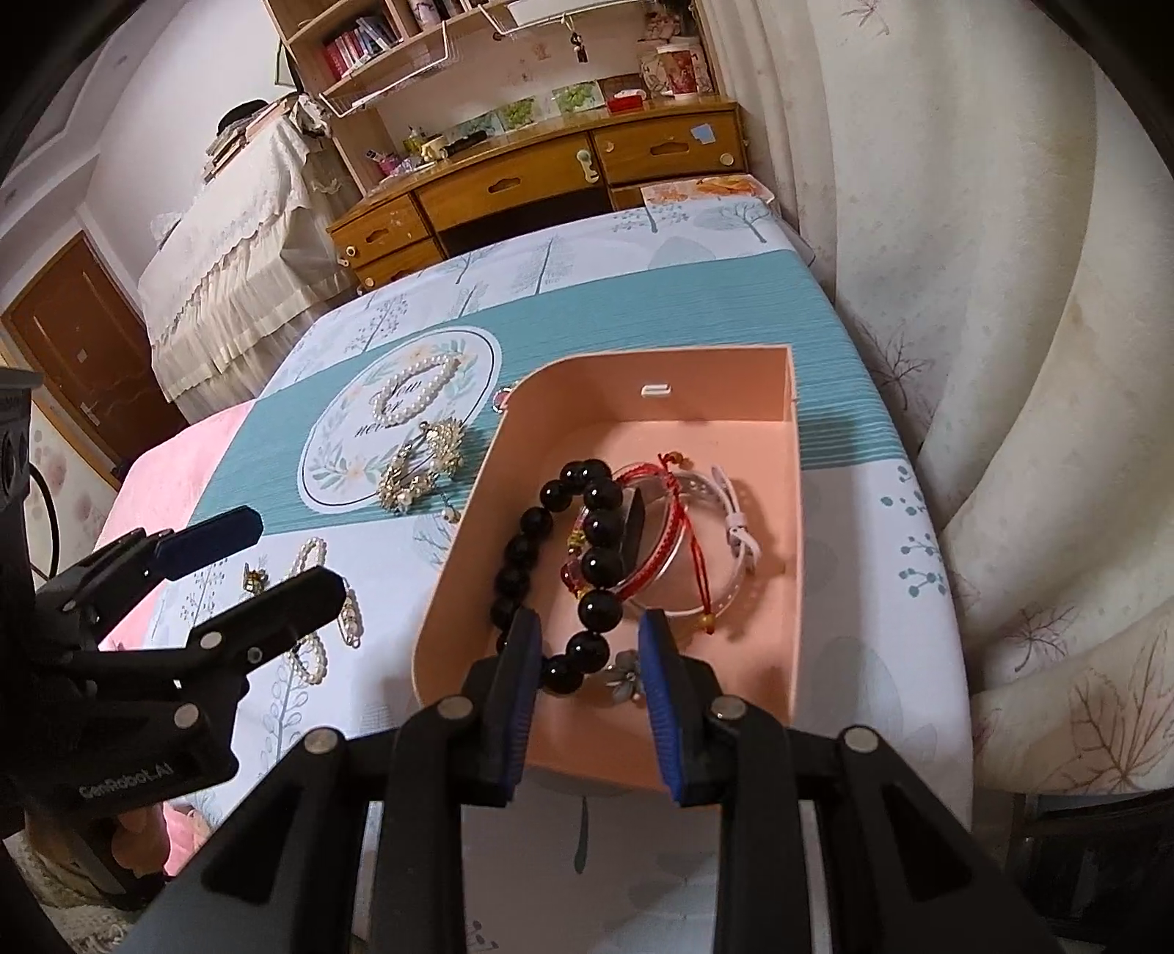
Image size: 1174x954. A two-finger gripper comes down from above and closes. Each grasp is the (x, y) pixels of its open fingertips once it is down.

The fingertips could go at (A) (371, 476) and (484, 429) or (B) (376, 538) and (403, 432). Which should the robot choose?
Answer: A

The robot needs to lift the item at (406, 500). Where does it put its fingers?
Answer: [[423, 522], [457, 415]]

